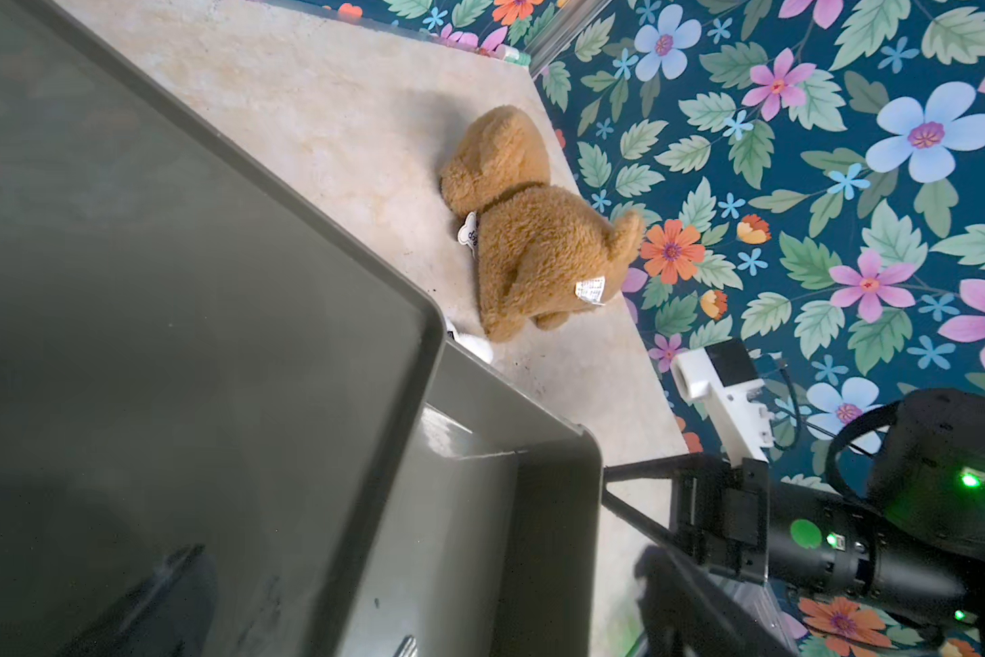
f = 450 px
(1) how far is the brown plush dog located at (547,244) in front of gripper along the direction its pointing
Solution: Measured along the approach axis, the fingertips are short of the brown plush dog located at (547,244) by 34.3 centimetres.
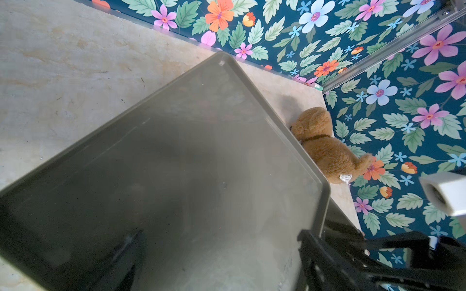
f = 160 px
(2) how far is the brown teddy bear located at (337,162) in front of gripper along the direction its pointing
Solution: Measured along the approach axis, the fingertips are short of the brown teddy bear located at (337,162) by 29.4 centimetres.
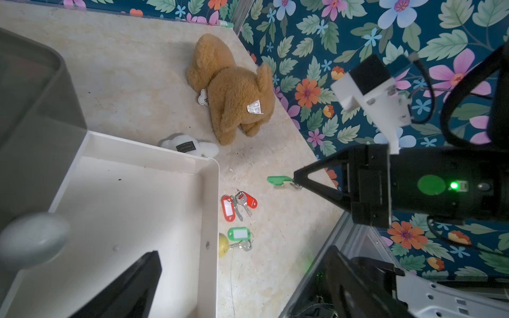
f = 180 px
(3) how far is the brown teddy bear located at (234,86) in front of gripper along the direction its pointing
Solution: Measured along the approach axis, the fingertips are short of the brown teddy bear located at (234,86) by 30.7 centimetres.
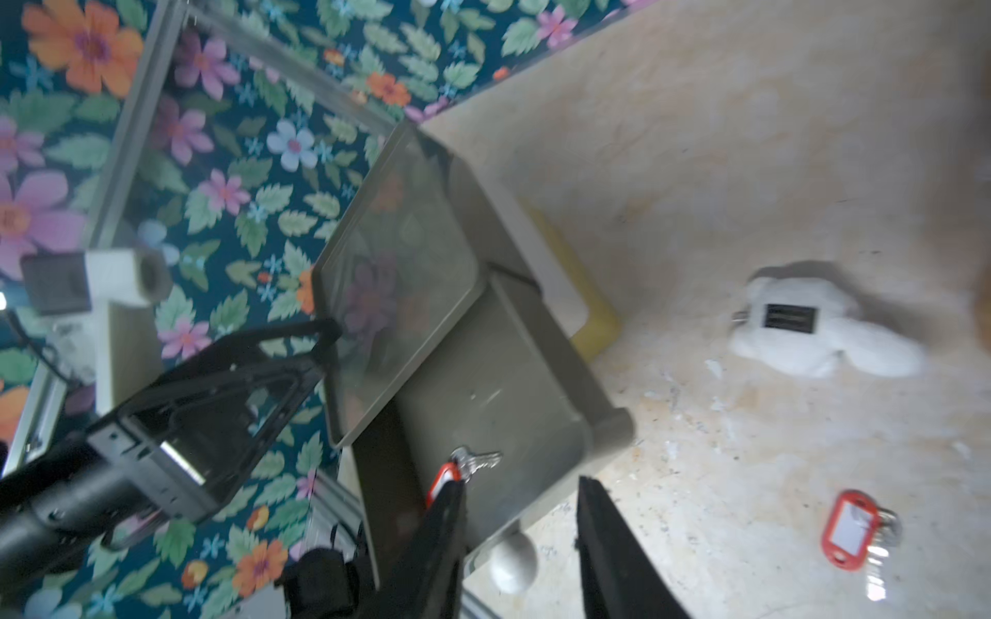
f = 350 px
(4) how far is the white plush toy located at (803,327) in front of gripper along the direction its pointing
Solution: Measured along the approach axis, the fingertips are short of the white plush toy located at (803,327) by 15.0 centimetres.
